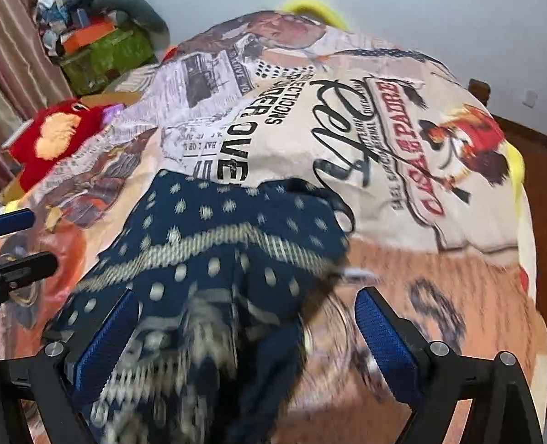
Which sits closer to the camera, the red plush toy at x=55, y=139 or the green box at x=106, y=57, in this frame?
the red plush toy
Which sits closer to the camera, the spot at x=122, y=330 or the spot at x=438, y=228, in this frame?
the spot at x=122, y=330
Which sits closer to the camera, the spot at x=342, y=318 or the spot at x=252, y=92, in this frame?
the spot at x=342, y=318
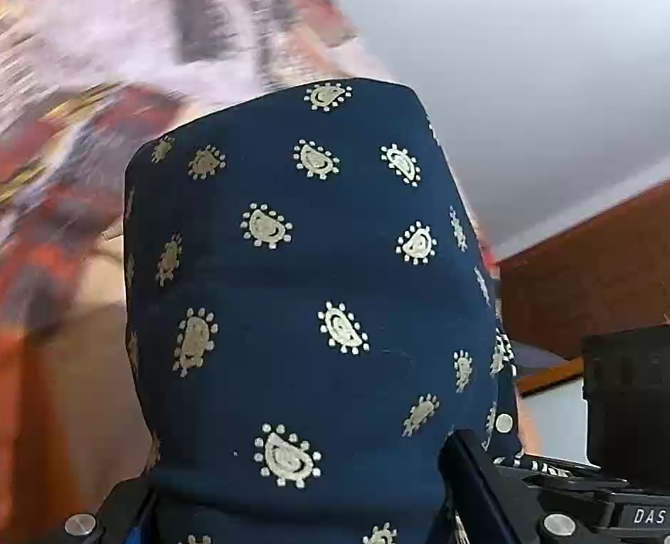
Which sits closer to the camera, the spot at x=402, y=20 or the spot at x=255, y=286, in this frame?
the spot at x=255, y=286
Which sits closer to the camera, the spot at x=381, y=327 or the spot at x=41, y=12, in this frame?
the spot at x=381, y=327
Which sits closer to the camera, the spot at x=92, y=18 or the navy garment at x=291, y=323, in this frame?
the navy garment at x=291, y=323
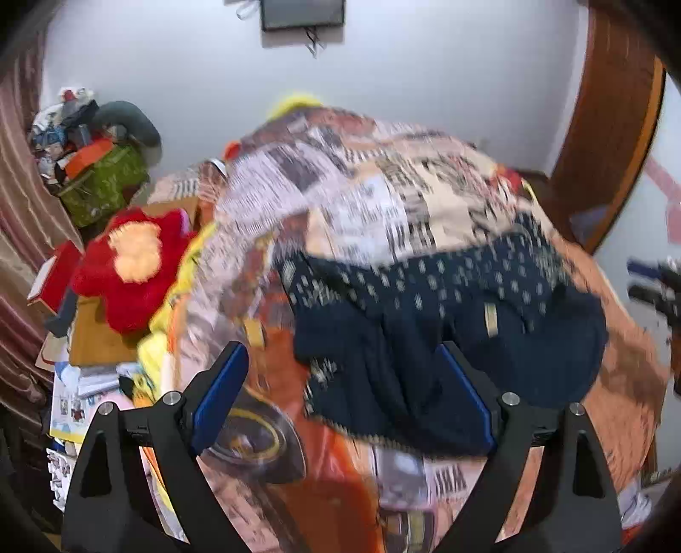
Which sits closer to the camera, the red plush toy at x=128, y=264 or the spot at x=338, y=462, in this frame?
the spot at x=338, y=462
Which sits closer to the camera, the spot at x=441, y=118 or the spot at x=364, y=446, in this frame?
the spot at x=364, y=446
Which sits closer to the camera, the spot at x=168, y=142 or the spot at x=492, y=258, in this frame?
the spot at x=492, y=258
